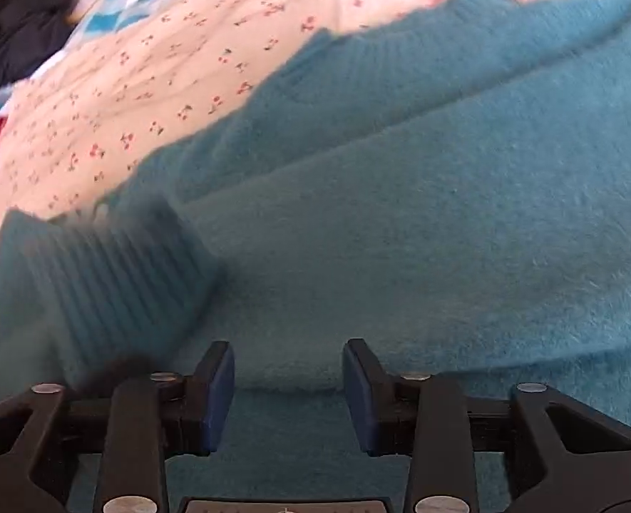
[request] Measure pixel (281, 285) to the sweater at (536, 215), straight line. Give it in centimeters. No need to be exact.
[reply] Around 11 cm.
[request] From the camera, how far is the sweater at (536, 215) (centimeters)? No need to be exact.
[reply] Around 20 cm.
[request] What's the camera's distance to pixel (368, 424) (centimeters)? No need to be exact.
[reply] Around 9 cm.
